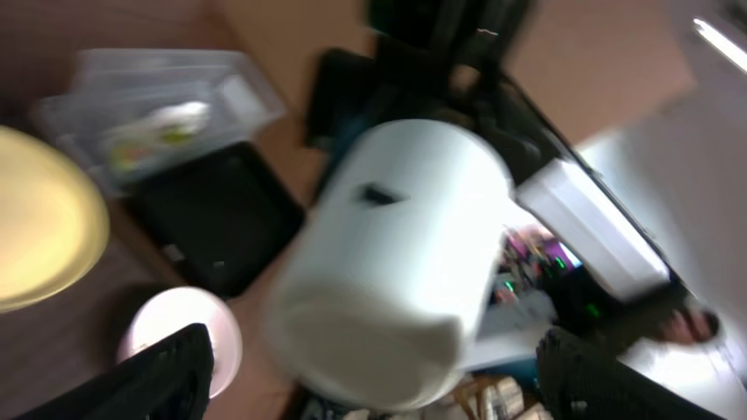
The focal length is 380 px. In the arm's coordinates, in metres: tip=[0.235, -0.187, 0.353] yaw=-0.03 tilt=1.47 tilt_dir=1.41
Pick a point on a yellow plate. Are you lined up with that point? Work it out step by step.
Yellow plate: at (53, 209)
Going straight down, the gripper lands at: (372, 344)
Error right in the image ≈ -0.095 m
Error up in the image ≈ 0.254 m
Image right, in the arm's axes = (cos(yaw), sin(yaw)) = (cos(-0.03), sin(-0.03)) = (1.000, -0.030)
Image up, in the arm's axes = (-sin(yaw), cos(yaw)) = (0.030, 1.000)
Move = error right × image right + error up × image up = -0.095 × (1.000, -0.030) + 0.254 × (0.030, 1.000) = (-0.087, 0.257) m
Target = tip + move = (0.235, -0.187) + (-0.087, 0.257) = (0.148, 0.070) m
Length of the move = √((-0.087)² + 0.257²) = 0.271 m
Lined up (within 0.02 m)? 0.271 ≥ 0.02, so no
